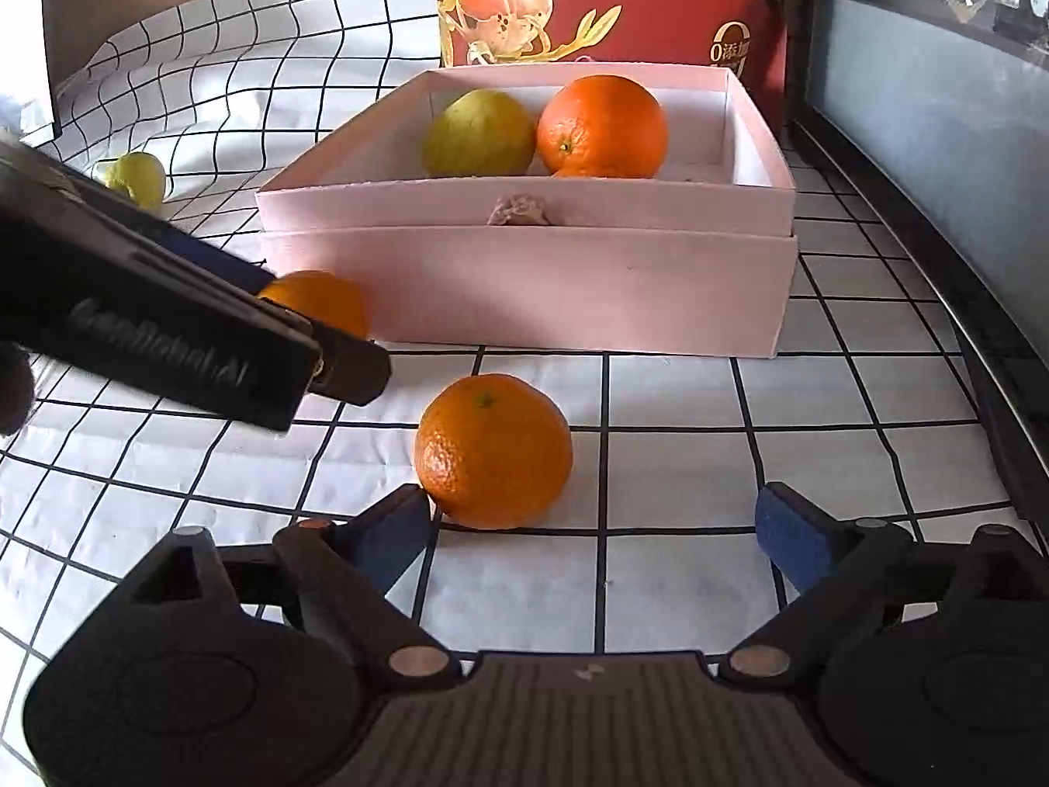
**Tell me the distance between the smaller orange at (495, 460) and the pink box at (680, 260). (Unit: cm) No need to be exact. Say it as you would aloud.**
Nine centimetres.

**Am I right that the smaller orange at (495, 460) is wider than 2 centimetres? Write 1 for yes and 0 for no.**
1

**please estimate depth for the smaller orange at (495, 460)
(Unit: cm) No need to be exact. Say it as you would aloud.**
Thirteen centimetres.

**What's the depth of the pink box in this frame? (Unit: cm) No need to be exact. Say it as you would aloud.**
Nineteen centimetres.

